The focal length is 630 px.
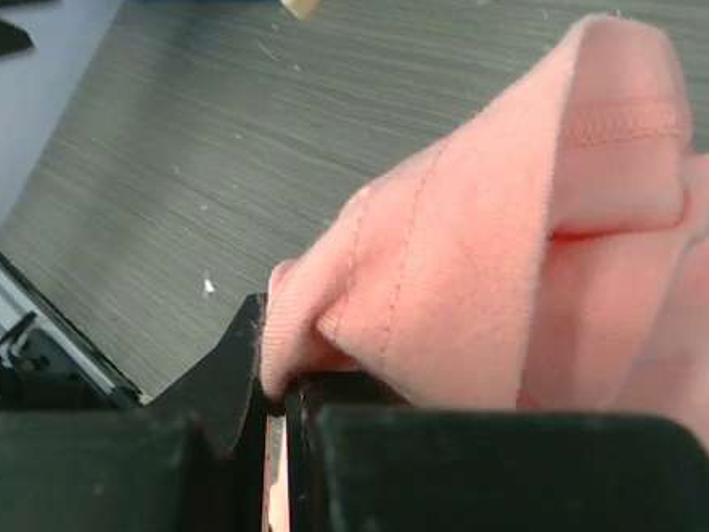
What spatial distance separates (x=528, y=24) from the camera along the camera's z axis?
411mm

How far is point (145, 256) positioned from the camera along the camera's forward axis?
1.737 feet

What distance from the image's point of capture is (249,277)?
467mm

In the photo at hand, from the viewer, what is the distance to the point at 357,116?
0.457 m

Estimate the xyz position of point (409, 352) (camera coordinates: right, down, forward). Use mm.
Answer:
(7, 12, 88)

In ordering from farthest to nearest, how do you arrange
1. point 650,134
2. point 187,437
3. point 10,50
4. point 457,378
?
point 10,50 > point 650,134 > point 457,378 > point 187,437

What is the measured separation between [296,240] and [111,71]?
33.4cm

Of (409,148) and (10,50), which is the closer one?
(10,50)

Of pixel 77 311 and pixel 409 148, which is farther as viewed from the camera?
pixel 77 311

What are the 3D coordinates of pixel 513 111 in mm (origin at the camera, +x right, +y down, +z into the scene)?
(24, -23, 96)

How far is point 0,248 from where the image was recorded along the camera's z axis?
2.140 ft

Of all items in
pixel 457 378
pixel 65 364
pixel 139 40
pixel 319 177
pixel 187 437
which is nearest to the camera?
pixel 187 437

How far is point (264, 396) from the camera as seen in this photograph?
89 millimetres

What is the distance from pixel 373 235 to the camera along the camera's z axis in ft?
0.302

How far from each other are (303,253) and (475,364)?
0.365 m

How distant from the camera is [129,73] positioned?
2.022 ft

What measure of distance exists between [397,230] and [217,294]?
403 millimetres

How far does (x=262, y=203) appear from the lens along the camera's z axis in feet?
1.576

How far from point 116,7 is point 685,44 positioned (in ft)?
1.851

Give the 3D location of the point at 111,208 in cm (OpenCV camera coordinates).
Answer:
(-22.8, -5.4, 57.1)

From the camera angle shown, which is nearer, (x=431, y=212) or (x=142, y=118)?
(x=431, y=212)

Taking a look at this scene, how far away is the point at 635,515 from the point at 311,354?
65mm
